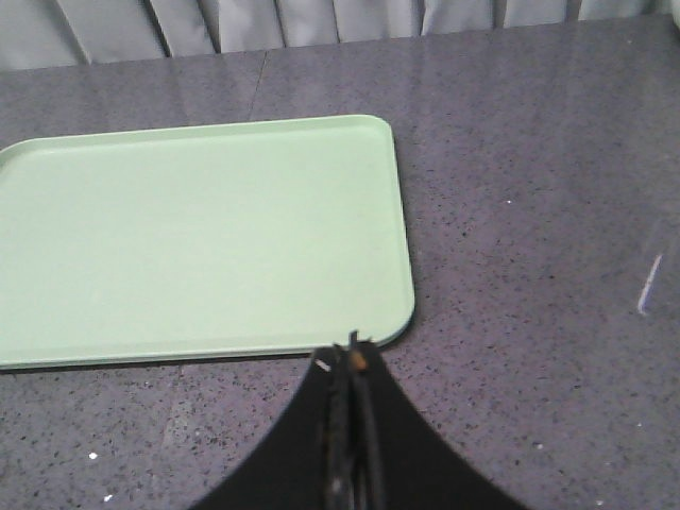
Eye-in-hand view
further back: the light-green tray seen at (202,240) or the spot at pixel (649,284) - The light-green tray seen at (202,240).
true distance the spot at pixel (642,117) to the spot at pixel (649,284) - 21.2cm.
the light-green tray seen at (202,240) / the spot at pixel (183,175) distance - 9.0cm.
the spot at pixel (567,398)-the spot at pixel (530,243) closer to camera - The spot at pixel (567,398).
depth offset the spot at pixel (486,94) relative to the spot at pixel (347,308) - 19.4cm.
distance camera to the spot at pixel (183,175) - 46.0cm.
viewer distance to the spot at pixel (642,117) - 47.6cm.
